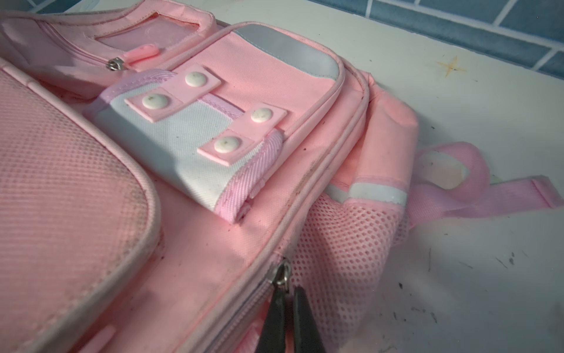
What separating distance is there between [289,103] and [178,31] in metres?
0.164

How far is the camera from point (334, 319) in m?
0.094

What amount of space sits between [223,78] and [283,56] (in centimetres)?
5.7

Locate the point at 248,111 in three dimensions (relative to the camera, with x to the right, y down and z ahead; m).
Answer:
(-0.026, -0.047, 0.138)

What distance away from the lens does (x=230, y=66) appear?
6.60 inches

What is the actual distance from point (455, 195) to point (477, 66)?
163 millimetres

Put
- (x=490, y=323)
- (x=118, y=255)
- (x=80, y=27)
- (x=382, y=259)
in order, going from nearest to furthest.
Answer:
(x=118, y=255) → (x=382, y=259) → (x=490, y=323) → (x=80, y=27)

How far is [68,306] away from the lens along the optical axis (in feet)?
0.207

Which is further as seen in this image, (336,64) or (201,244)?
(336,64)

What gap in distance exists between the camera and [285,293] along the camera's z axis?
3.53 inches

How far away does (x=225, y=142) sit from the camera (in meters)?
0.118

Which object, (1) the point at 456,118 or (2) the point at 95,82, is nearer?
(2) the point at 95,82

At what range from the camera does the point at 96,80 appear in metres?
0.155

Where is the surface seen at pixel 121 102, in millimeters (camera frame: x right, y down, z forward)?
(-113, -53, 135)

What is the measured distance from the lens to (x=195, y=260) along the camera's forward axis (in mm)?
91

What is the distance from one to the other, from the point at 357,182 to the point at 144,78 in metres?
0.172

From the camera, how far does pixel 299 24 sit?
0.294 m
